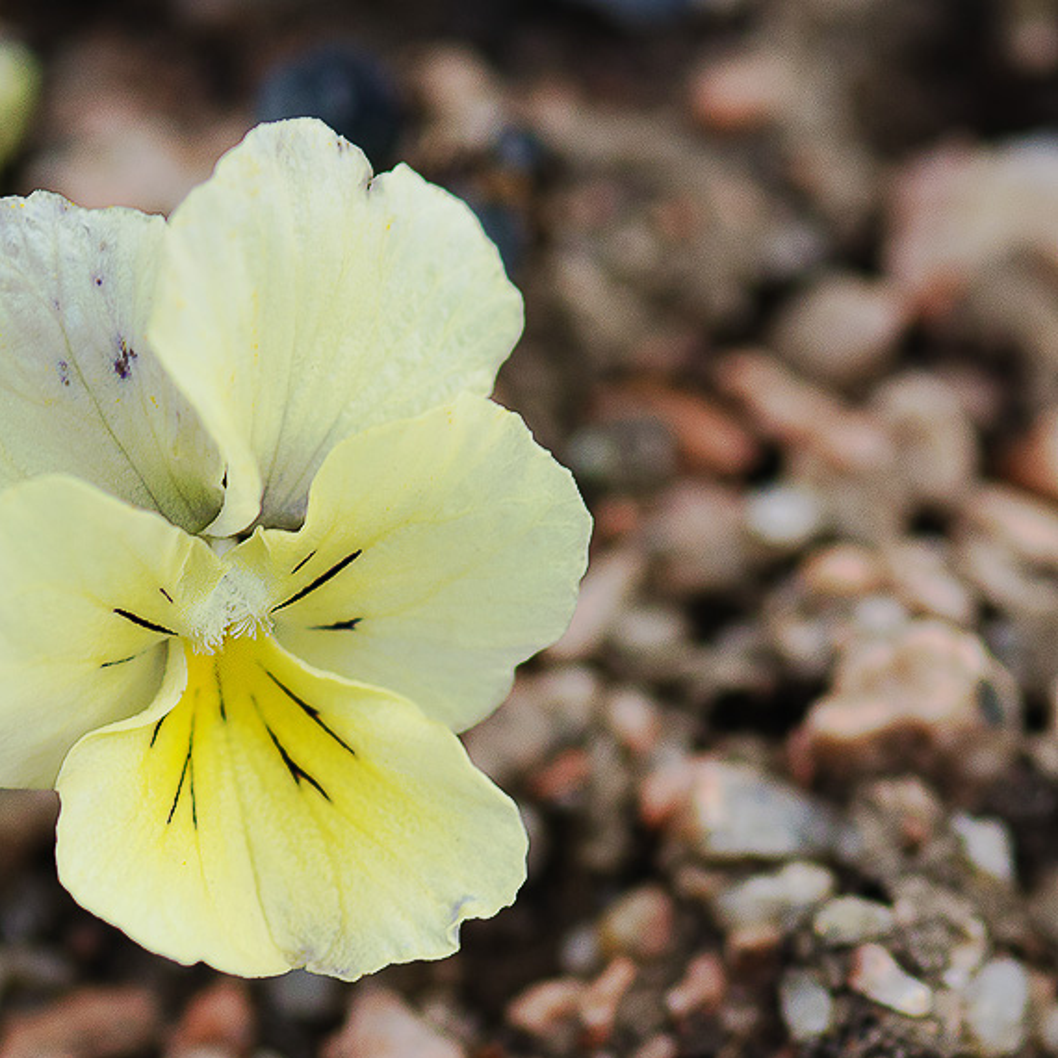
Using depth, how far is the spot at pixel (368, 617) from the small pebble at (750, 815)? A rough figure will do.
~26 millimeters
Of the small pebble at (750, 815) and the dark pebble at (338, 97), which is a longer way from the camera?
Farther: the dark pebble
Please tell me the depth of the pale yellow flower at (223, 544) as seen from the camera. A rough figure will do.
It's roughly 99 millimeters from the lens.
Are the camera and the flower petal at (284, 823) separated by more than 60 millimeters? (yes/no)
Yes
Give me the range from the camera to the pink gravel stone at (390, 1057). A rough figure will do.
109 millimeters.
